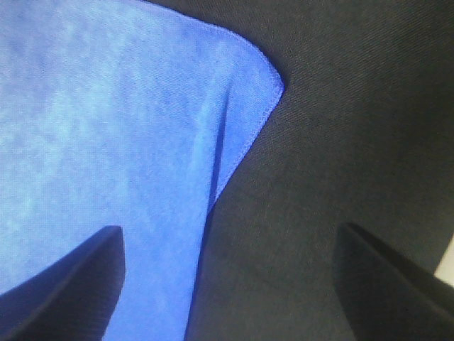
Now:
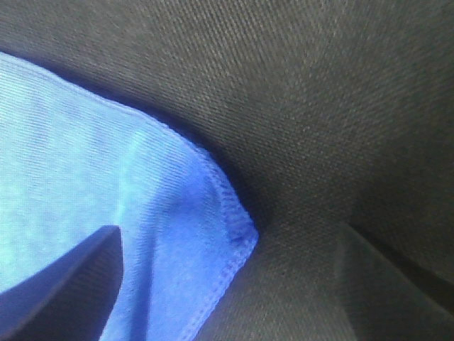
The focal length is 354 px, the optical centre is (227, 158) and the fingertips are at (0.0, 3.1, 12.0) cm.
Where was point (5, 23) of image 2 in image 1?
out of view
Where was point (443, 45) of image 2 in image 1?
out of view
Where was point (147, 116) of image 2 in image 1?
[228, 30]
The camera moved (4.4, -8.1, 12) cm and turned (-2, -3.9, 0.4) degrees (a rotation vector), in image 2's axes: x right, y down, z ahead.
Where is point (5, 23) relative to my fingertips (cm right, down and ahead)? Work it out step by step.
Match in image 1: out of view, so can't triangulate
Estimated depth: about 13.1 cm
Right of the camera = (x - centre x) * depth / focal length = (5 - 227) * 13.1 / 354 = -8.2 cm
Down from the camera = (y - centre y) * depth / focal length = (23 - 158) * 13.1 / 354 = -5.0 cm
From the fingertips = (right, down, depth) - fingertips = (-8.2, -5.0, 13.1) - (0.0, 3.1, 12.0) = (-8.2, -8.1, 1.1) cm
Between the fingers? no
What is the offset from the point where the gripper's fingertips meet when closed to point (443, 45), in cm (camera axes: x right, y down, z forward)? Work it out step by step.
Match in image 1: out of view, so can't triangulate
Estimated depth: about 10.2 cm
Right of the camera = (x - centre x) * depth / focal length = (443 - 227) * 10.2 / 354 = 6.2 cm
Down from the camera = (y - centre y) * depth / focal length = (45 - 158) * 10.2 / 354 = -3.3 cm
From the fingertips = (right, down, depth) - fingertips = (6.2, -3.3, 10.2) - (0.0, 3.1, 12.0) = (6.2, -6.4, -1.8) cm
Between the fingers? no
